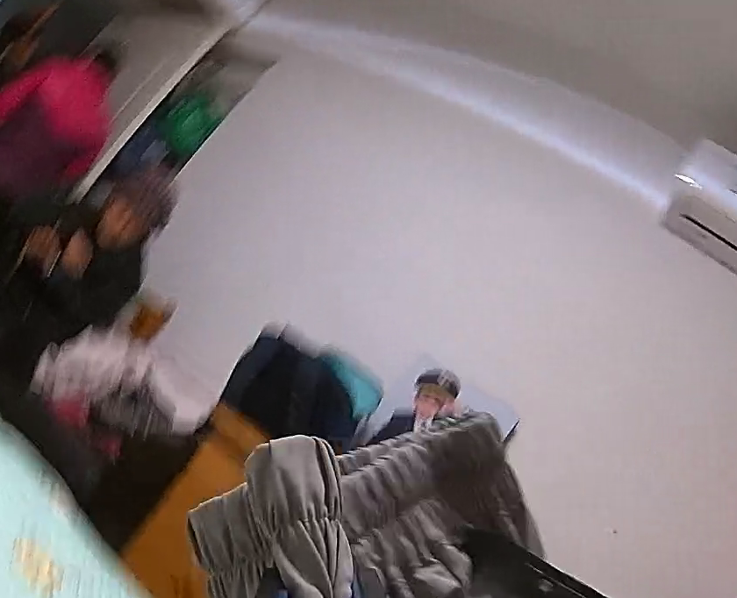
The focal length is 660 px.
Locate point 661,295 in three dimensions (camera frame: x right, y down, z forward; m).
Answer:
(0.943, -0.042, 1.980)

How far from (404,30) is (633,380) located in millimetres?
1752

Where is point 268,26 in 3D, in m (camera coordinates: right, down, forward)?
(-0.441, -1.310, 2.908)

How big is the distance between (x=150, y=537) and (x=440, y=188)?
4.990 feet

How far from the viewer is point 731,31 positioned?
5.602 feet

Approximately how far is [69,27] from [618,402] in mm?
2950

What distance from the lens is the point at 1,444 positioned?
98.4 centimetres

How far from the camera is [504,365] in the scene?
1.997m

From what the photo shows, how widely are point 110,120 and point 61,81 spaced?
0.392 meters

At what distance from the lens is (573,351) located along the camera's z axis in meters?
1.970

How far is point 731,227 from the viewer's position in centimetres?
187.2

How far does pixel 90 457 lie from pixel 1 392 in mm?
366

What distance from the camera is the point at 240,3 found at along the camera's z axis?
2855 mm

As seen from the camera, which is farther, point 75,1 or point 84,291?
point 75,1

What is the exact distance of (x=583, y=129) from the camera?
2.295 m

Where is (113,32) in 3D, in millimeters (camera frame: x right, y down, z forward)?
(-1255, -1424, 3009)

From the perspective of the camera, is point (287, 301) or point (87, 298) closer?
point (87, 298)

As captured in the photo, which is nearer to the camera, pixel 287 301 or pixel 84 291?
pixel 84 291

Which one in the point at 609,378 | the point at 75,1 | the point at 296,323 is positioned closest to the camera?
the point at 609,378

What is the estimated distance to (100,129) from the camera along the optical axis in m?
2.419

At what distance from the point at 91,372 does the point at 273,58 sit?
5.541 feet

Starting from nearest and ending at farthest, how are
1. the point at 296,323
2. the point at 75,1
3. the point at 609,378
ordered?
the point at 609,378 < the point at 296,323 < the point at 75,1

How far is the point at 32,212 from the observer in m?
1.882
